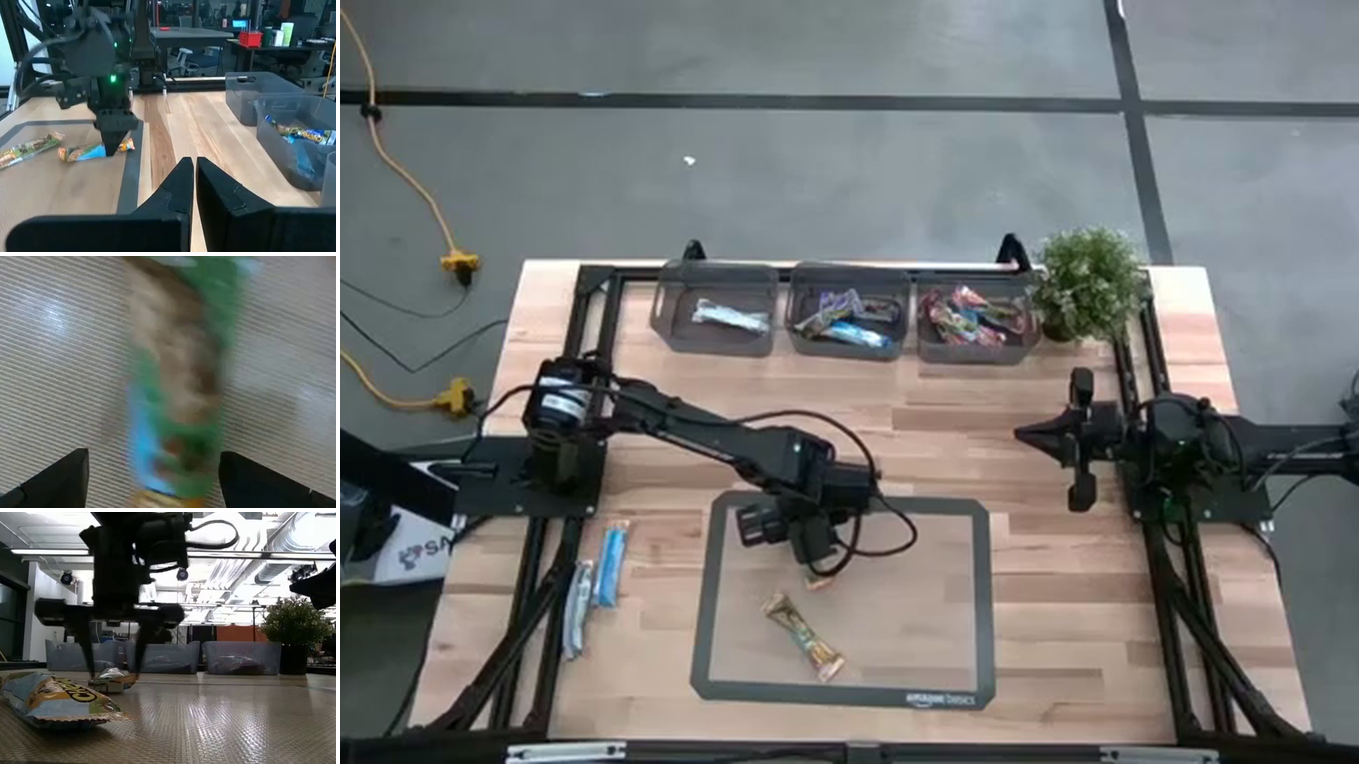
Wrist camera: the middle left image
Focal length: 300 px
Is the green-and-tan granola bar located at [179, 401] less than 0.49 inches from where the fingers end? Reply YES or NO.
NO

